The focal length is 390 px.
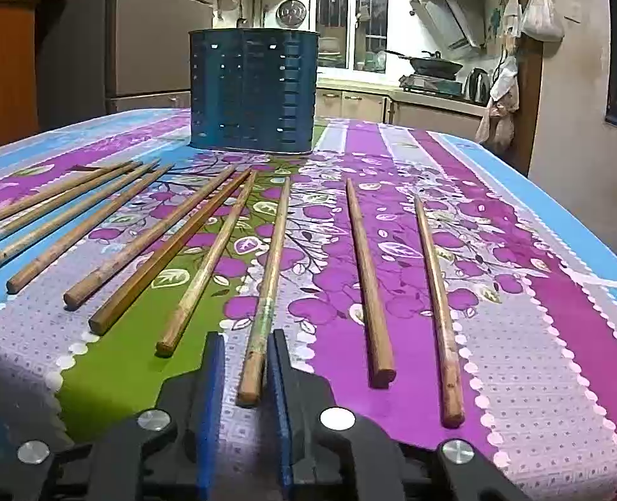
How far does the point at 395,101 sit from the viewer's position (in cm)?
167.4

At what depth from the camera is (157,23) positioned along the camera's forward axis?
0.99 meters

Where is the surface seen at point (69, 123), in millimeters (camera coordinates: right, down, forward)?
(-706, -391, 980)

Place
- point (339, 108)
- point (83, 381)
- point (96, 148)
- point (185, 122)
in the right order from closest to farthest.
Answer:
point (83, 381) < point (96, 148) < point (185, 122) < point (339, 108)

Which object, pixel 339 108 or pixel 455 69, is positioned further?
pixel 339 108

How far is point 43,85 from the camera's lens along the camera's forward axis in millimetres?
953

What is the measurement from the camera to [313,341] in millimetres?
143

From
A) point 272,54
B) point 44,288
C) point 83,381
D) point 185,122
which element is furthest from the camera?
point 185,122

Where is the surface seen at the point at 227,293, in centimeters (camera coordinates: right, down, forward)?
(-3.5, 1.9, 16.7)

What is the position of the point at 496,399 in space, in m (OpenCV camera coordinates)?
(0.069, 0.051, 0.121)

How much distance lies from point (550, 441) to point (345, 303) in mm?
104

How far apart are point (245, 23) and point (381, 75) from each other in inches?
52.70

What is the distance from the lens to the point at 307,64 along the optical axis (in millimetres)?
385

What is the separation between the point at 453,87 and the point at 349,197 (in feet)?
7.09

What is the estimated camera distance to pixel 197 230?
222 millimetres

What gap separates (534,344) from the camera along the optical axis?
15.0 cm

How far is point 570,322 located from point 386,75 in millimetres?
3681

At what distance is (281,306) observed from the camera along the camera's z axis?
16.3 centimetres

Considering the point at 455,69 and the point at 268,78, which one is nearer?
the point at 268,78

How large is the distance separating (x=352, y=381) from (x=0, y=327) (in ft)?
0.46

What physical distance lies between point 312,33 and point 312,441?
400 millimetres

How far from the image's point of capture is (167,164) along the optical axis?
344mm

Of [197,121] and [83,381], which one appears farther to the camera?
[197,121]
